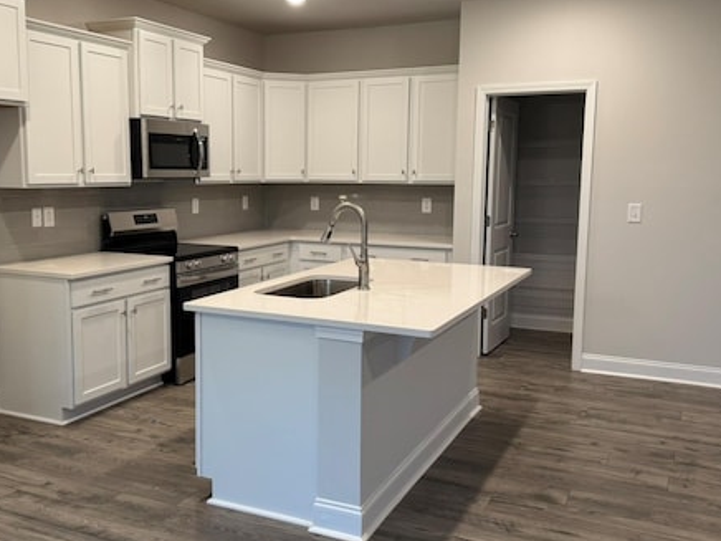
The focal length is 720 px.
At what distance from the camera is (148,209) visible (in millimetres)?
5111

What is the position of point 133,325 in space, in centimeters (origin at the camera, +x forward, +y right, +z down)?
(427, -138, 33)

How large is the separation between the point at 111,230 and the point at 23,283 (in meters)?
0.91

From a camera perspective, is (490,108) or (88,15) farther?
(490,108)

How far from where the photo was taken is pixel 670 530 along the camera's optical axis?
301 centimetres

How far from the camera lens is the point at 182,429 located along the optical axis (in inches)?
155

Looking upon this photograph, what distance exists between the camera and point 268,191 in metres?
6.81

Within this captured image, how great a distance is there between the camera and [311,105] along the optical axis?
6136 mm

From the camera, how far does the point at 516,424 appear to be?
13.7ft

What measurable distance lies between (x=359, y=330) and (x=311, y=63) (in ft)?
14.6

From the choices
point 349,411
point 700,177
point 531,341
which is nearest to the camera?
point 349,411

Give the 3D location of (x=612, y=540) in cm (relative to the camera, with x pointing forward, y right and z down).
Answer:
(291, 98, 105)

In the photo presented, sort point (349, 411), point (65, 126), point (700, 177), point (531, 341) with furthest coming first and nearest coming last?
point (531, 341) > point (700, 177) > point (65, 126) > point (349, 411)

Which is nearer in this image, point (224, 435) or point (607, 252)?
point (224, 435)

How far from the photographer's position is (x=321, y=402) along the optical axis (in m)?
2.80

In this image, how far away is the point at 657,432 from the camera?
4.11m

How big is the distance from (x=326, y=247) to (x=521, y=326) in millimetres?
2073

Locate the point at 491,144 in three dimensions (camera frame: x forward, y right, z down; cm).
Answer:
(547, 99, -95)

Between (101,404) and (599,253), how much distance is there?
11.4 feet

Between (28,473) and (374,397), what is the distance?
1723mm

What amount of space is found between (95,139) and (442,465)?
2744mm

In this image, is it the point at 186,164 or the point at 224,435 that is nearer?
the point at 224,435

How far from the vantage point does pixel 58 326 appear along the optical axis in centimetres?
383
